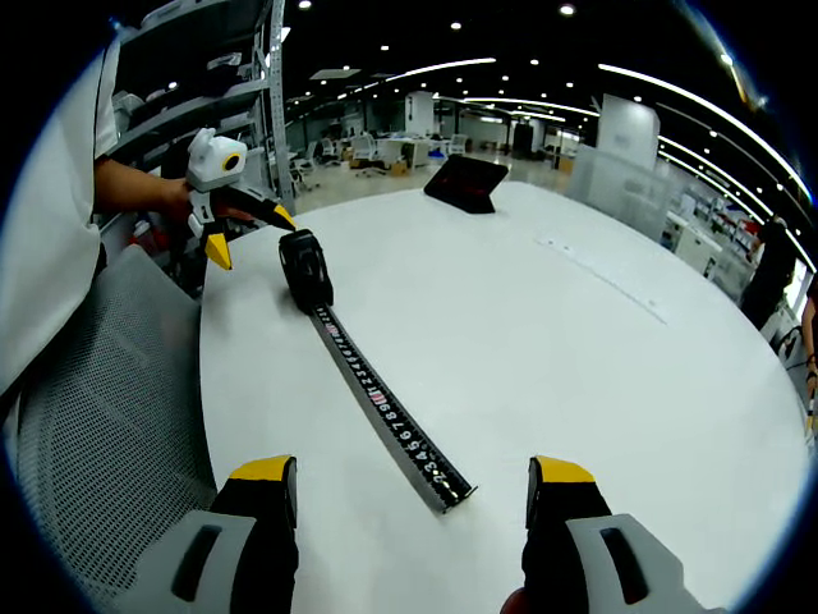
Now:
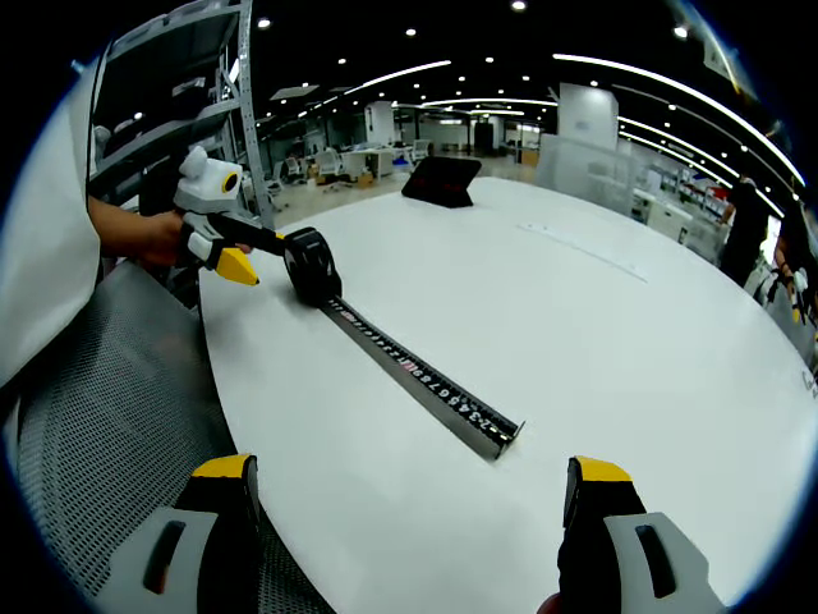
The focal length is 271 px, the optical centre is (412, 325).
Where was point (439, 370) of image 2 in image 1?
[405, 408]
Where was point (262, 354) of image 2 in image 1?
[244, 357]
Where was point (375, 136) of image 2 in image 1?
[413, 125]
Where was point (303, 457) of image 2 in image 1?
hidden
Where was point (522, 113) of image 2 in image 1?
[563, 119]
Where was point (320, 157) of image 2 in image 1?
[355, 141]
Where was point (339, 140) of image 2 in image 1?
[377, 125]
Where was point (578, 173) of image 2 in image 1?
[612, 188]
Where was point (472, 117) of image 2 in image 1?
[513, 117]
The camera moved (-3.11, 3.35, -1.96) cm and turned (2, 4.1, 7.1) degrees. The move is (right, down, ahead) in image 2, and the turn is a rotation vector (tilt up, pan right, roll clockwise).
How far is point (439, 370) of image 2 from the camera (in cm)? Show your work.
Same point in image 1: (405, 408)
Lens distortion: small
Without the rotation = (405, 408) rotated by (-2, -4.1, -7.1) degrees = (396, 420)
Disparity in y = 420 - 370 = 50 px
Pixels from centre = 420 - 325 = 95 px
Depth = (focal length * move down - pixels from centre * move ahead) / disparity = (271 * 3.35 - 95 * (-1.96)) / 50 = (907.85 - (-186.2)) / 50 = 1094.05 / 50 = 21.9 cm
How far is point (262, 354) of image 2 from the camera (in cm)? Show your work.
Same point in image 1: (244, 357)
Lens distortion: too large to triangulate
Depth by eye ~ 24.7 cm
